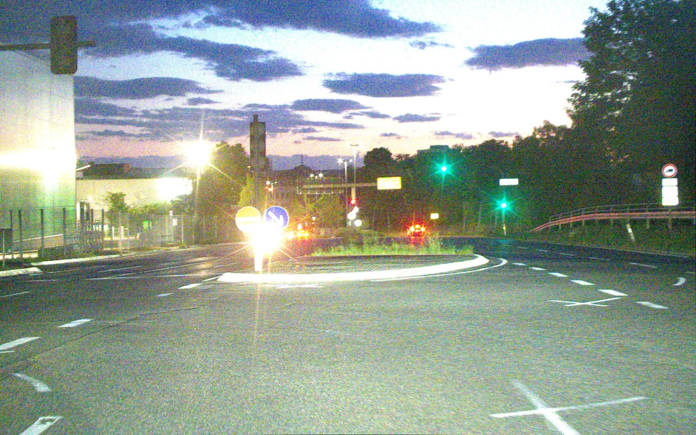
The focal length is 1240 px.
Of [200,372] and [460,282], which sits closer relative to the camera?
[200,372]

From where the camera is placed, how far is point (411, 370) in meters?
12.2

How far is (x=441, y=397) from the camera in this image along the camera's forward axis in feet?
34.5

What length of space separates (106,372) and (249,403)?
259 centimetres

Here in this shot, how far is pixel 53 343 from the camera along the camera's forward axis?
14860 mm

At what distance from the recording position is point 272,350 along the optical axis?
14.0m

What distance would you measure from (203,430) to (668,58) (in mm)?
57391

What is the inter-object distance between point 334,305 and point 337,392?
988 cm

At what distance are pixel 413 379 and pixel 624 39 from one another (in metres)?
63.7

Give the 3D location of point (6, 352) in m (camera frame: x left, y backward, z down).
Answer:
(3.83, -14.03, 1.56)

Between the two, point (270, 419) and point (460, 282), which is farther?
point (460, 282)

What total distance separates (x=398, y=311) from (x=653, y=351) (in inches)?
238

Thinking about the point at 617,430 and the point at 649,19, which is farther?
the point at 649,19

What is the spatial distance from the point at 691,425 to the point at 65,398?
4981 millimetres

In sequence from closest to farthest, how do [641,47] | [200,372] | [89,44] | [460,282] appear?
[200,372]
[460,282]
[89,44]
[641,47]

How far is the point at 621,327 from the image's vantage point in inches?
652

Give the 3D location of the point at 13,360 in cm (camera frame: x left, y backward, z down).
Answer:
(351, -1313, 154)

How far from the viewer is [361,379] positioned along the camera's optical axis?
11.5 metres

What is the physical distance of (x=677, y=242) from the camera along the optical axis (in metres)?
50.9

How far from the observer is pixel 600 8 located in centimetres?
7440

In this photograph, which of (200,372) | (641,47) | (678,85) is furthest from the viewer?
(641,47)

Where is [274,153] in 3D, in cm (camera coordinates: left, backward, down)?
(165, -2897, -137)

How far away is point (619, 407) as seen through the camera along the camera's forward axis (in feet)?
32.5
